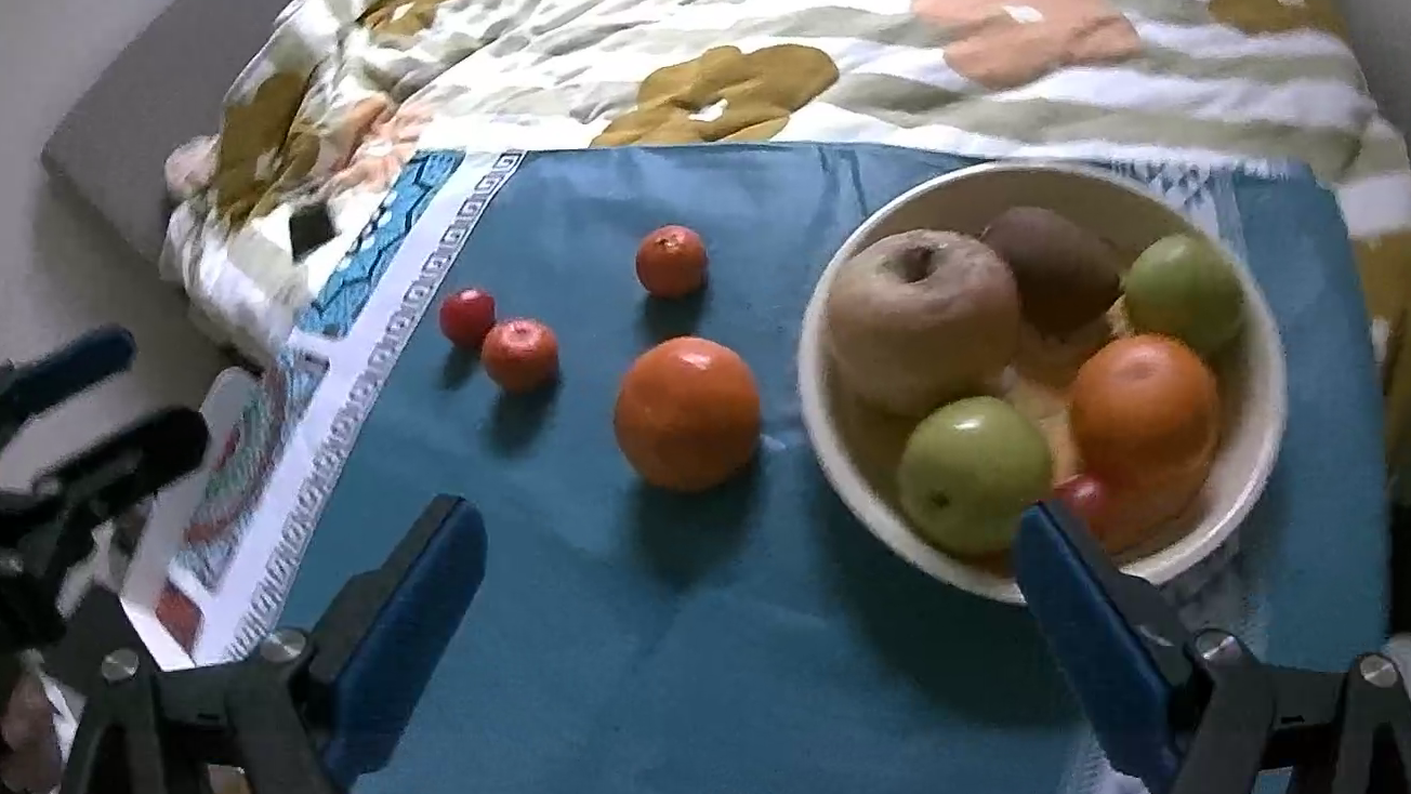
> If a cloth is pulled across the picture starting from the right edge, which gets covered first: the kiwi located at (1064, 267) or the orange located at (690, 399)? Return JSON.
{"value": "the kiwi"}
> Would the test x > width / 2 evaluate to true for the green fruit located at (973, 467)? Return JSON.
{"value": "yes"}
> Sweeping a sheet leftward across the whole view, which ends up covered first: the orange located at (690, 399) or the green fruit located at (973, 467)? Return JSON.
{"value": "the green fruit"}
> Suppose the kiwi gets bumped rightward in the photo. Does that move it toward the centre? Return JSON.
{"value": "no"}
